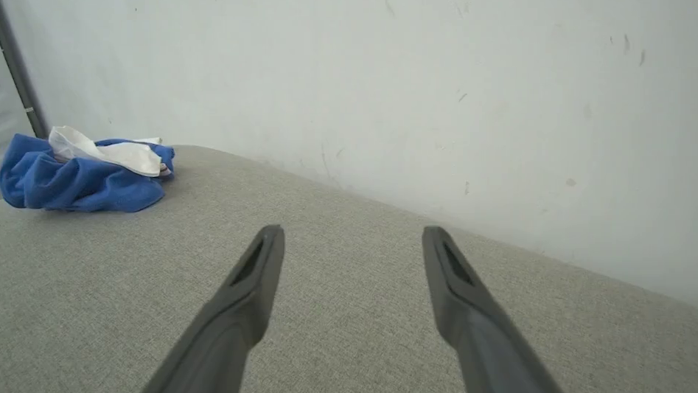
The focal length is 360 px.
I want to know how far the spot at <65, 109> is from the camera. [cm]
122.4
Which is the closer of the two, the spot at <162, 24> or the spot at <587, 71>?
spot at <587, 71>
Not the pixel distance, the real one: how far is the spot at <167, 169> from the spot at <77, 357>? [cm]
27.0
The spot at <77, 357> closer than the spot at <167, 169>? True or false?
true
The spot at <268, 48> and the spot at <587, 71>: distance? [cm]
47.3
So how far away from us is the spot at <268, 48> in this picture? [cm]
61.5
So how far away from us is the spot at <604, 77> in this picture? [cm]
36.4
